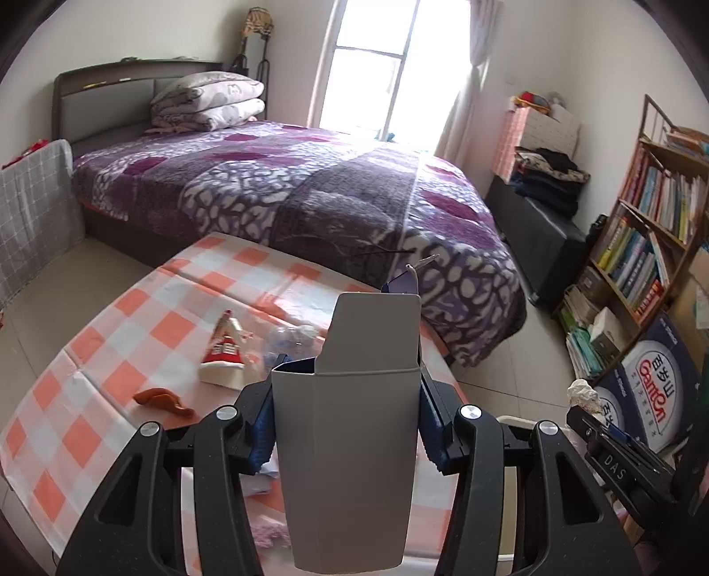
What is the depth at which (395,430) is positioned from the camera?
0.09 m

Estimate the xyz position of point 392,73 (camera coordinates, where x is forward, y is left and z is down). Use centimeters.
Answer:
(185.2, -39.0, -198.5)

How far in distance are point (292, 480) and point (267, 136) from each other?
1.46 metres

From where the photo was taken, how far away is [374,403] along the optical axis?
8.9 centimetres

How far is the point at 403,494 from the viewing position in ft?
0.28

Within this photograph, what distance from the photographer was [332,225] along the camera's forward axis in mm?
528

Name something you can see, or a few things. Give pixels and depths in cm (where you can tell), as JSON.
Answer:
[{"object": "orange peel", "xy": [162, 398], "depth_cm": 24.2}, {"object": "purple blanket", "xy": [309, 190], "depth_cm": 59.2}, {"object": "checked table", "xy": [111, 354]}, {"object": "empty grey-white cardboard box", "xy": [354, 434], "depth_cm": 8.5}, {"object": "crumpled clear bottle", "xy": [288, 339]}]

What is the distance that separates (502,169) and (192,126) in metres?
2.18

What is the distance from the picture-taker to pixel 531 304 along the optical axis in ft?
3.67

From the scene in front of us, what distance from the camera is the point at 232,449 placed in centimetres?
6.1

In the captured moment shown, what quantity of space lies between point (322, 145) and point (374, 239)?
0.86 m

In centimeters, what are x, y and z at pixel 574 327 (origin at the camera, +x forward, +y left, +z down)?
(86.0, -95.3, 14.4)

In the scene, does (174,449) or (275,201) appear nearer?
(174,449)

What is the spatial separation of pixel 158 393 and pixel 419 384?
0.984 feet

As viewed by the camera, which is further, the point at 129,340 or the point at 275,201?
the point at 275,201

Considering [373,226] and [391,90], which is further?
[391,90]

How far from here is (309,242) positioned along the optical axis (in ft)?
1.77

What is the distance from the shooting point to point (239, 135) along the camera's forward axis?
1169mm
